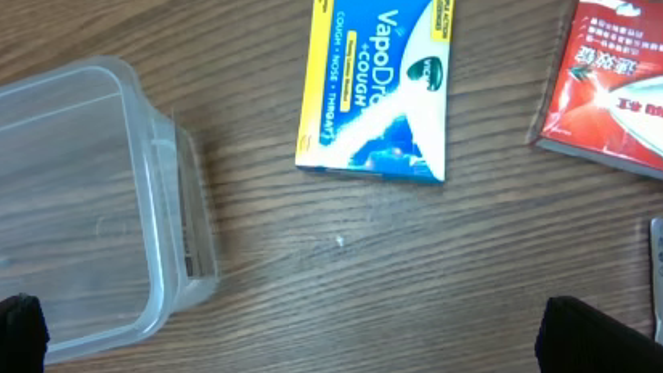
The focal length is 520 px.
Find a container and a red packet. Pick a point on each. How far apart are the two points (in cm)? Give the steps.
Container: at (26, 192), depth ≈ 35.7 cm
Red packet: at (622, 121), depth ≈ 25.6 cm
Gap in the image plane ≈ 34.8 cm
Depth gap = 35.7 - 25.6 = 10.1 cm
Straight-line distance = sqrt(gap in the image plane^2 + depth gap^2) = sqrt(34.8^2 + 10.1^2) = 36.2 cm
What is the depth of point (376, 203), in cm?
30.2
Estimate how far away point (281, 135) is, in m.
0.325
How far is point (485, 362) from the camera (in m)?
0.271
